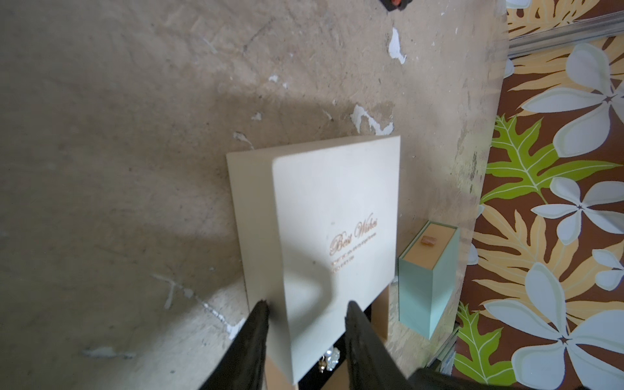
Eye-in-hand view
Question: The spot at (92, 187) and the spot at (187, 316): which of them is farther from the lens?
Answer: the spot at (187, 316)

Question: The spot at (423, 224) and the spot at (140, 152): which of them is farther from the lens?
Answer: the spot at (423, 224)

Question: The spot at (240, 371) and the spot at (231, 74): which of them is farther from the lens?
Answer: the spot at (231, 74)

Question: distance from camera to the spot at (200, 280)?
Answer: 0.095 m

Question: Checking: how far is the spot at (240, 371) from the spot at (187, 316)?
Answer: 0.047 m

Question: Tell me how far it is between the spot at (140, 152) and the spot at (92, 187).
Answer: 0.016 m

